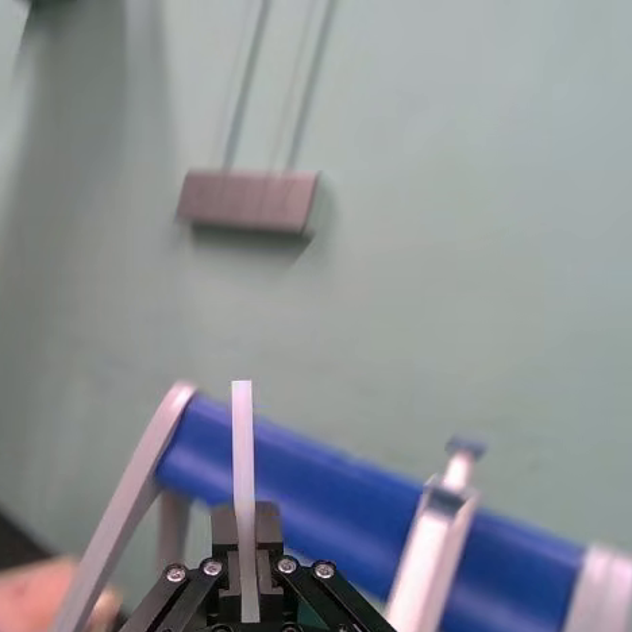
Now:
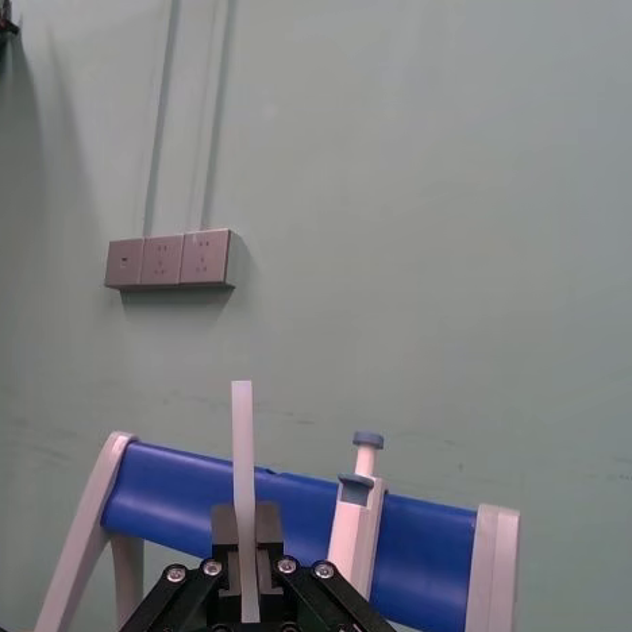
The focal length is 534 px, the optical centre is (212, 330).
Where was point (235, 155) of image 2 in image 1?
[335, 92]
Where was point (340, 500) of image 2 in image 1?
[424, 511]
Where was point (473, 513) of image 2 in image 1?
[577, 552]
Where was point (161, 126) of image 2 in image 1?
[256, 49]
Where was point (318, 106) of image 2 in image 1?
[439, 42]
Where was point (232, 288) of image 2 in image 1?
[311, 239]
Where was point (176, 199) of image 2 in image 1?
[262, 133]
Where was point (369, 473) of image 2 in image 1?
[462, 485]
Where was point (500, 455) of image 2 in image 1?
[583, 463]
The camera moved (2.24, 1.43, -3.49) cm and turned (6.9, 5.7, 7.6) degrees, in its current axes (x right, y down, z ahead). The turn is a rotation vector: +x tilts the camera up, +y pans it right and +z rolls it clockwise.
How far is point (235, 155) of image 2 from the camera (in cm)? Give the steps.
In image 1: (335, 92)
Lens distortion: small
With the camera's turn undone = (335, 92) rotated by (-6.9, -5.7, -7.6) degrees = (250, 158)
Parallax in x = 250 - 235 = 15 px
Pixels from centre = 250 - 212 = 38 px
Depth = (focal length * move right - pixels from centre * move ahead) / parallax = (534 * 2.24 - 38 * (-3.49)) / 15 = (1196.16 - (-132.62)) / 15 = 1328.78 / 15 = 88.6 cm
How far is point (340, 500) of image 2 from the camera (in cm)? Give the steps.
In image 1: (424, 511)
Lens distortion: small
With the camera's turn undone = (424, 511) rotated by (-6.9, -5.7, -7.6) degrees = (399, 551)
Parallax in x = 399 - 340 = 59 px
Pixels from centre = 399 - 212 = 187 px
Depth = (focal length * move right - pixels from centre * move ahead) / parallax = (534 * 2.24 - 187 * (-3.49)) / 59 = (1196.16 - (-652.63)) / 59 = 1848.79 / 59 = 31.3 cm
